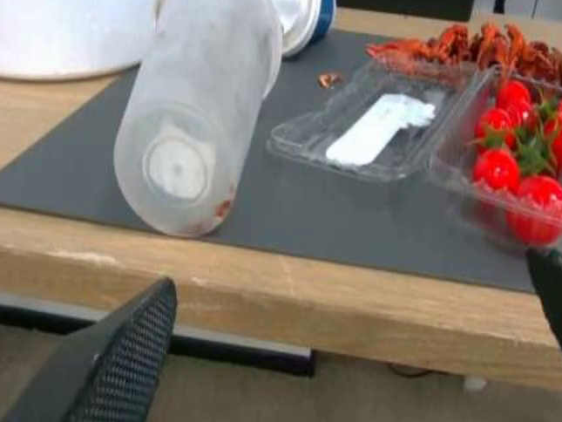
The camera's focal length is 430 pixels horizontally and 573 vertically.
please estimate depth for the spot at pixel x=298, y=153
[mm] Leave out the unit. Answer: 281
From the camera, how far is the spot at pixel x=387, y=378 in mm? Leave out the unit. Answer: 1210
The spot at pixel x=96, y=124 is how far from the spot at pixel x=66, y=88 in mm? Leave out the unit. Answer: 76
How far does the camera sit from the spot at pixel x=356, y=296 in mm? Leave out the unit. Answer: 200
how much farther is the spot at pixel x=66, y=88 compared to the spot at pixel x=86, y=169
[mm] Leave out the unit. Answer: 100
